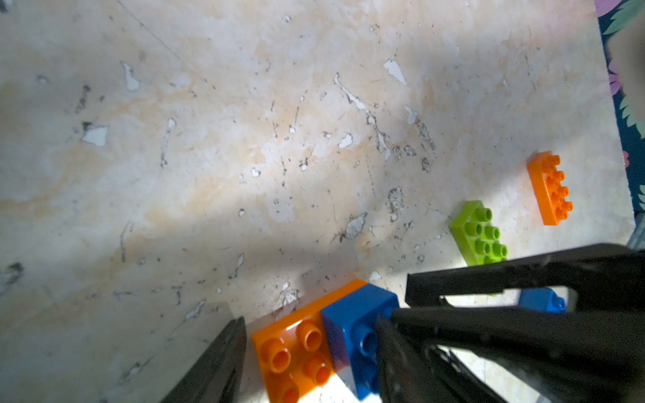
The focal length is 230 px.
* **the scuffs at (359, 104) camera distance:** 12.7 cm
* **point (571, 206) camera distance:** 21.7 cm
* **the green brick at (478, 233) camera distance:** 15.1 cm
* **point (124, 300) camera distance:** 8.0 cm
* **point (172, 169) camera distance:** 8.8 cm
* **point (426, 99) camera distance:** 15.1 cm
